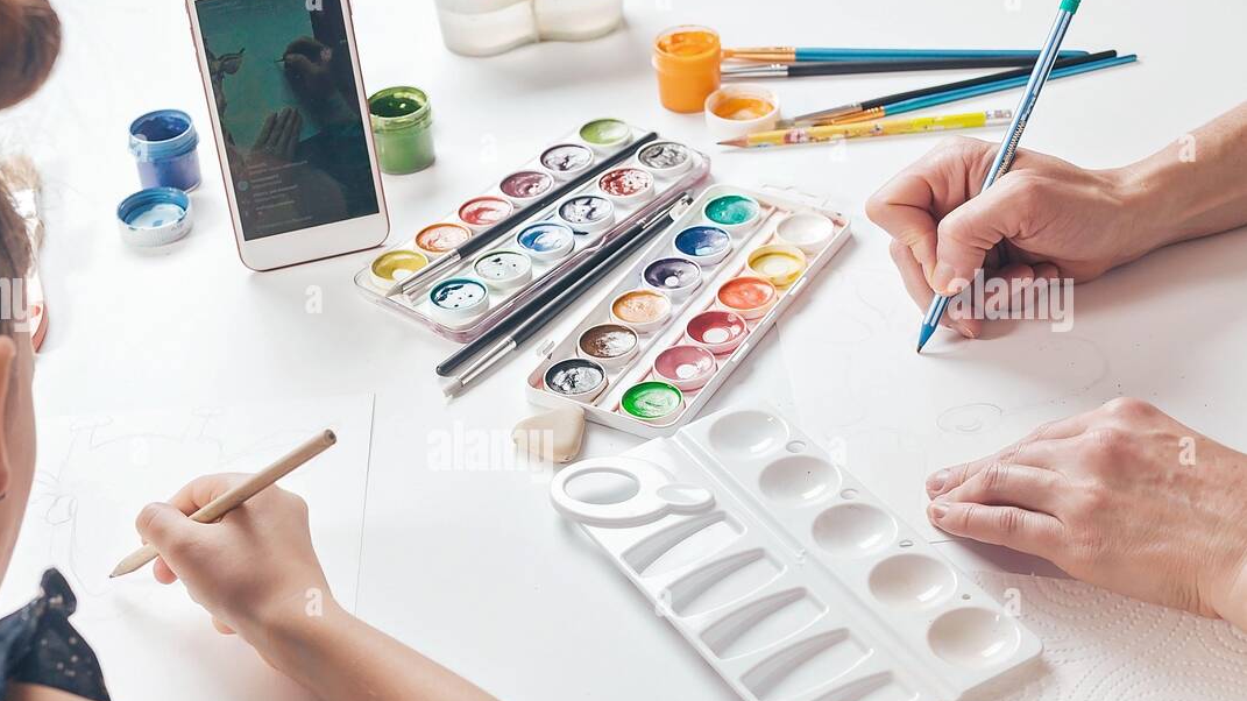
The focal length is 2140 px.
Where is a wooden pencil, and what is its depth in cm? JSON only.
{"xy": [238, 495], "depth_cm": 78.2}
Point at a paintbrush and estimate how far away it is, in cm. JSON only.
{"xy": [935, 90], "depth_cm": 100.2}
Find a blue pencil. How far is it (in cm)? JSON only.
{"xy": [1015, 127], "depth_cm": 85.9}
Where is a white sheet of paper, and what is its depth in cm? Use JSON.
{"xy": [168, 620], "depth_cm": 79.5}
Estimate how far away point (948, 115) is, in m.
0.99
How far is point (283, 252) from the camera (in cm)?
95.9
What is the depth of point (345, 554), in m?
0.81
